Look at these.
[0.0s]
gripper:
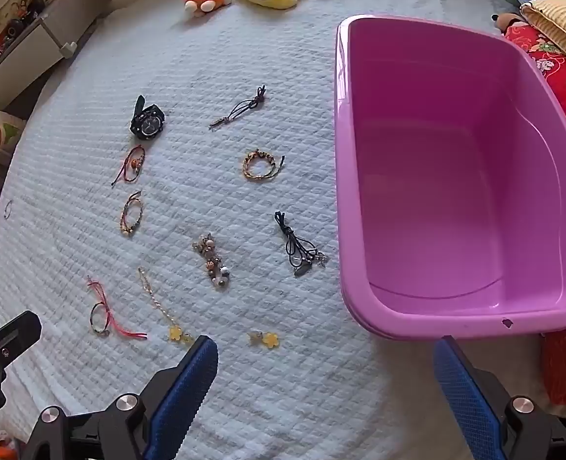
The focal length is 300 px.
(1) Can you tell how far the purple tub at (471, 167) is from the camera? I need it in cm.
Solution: 39 centimeters.
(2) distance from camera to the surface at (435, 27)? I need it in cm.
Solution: 28 centimeters.
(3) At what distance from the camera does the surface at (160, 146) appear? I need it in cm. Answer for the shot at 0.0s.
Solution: 51 centimeters.
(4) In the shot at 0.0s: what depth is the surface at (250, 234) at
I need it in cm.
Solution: 41 centimeters.
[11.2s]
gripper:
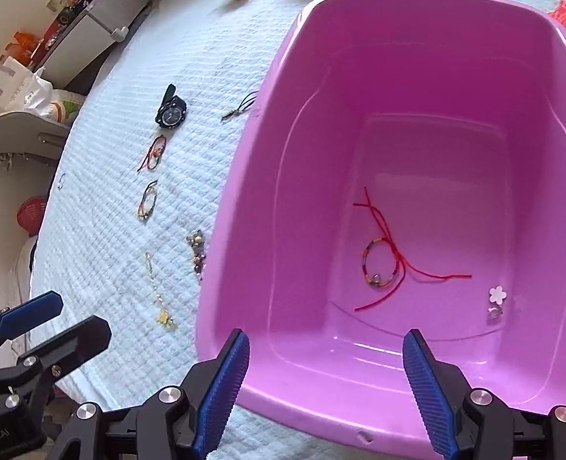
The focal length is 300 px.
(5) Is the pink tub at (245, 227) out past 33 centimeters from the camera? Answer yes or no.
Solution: No.
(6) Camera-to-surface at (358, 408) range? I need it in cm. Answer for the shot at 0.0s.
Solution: 31 centimeters.
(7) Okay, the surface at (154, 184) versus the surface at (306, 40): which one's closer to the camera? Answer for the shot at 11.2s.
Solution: The surface at (306, 40).
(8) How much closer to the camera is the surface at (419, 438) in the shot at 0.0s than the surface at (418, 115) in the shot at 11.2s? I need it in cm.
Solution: 7 centimeters.
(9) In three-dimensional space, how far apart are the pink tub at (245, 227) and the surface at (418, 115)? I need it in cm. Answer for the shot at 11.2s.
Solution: 29 centimeters.
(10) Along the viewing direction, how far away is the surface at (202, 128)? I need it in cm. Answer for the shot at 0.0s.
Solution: 50 centimeters.
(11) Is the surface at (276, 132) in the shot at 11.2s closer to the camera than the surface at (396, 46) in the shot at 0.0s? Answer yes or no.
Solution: Yes.
